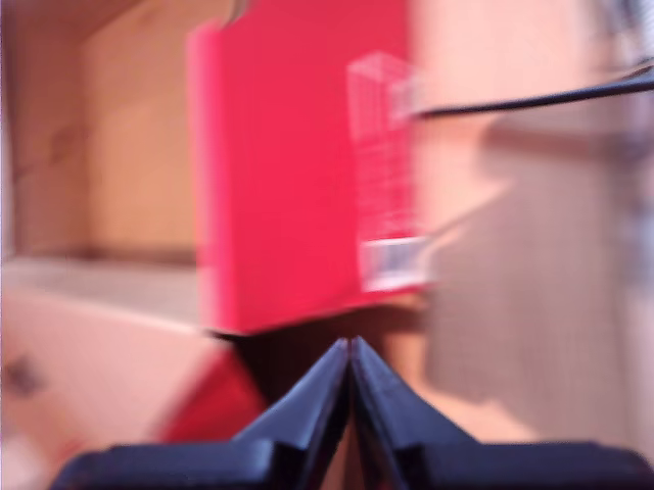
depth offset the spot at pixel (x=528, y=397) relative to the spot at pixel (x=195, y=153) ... -14 centimeters
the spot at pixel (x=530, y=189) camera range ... 18 centimeters
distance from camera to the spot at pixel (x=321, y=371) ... 11 centimeters
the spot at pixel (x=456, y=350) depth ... 20 centimeters
